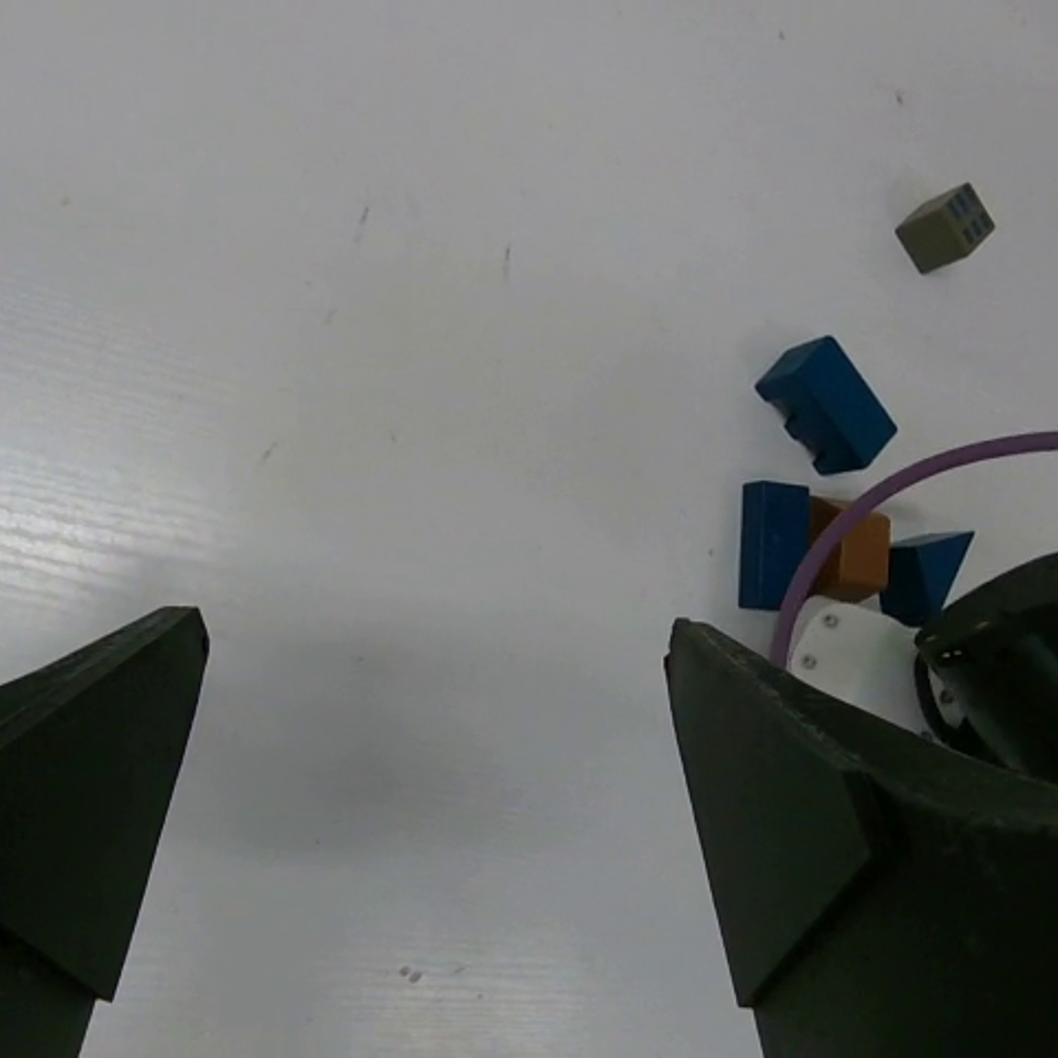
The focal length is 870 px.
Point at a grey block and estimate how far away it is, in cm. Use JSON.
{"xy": [948, 228], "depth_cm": 43.4}
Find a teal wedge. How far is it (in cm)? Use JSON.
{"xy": [926, 574], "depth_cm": 41.3}
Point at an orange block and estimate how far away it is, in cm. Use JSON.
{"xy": [856, 554], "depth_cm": 40.3}
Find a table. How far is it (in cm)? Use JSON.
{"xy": [314, 331], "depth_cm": 34.0}
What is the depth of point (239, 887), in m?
0.317
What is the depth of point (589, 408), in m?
0.383
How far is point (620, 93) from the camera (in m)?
0.399
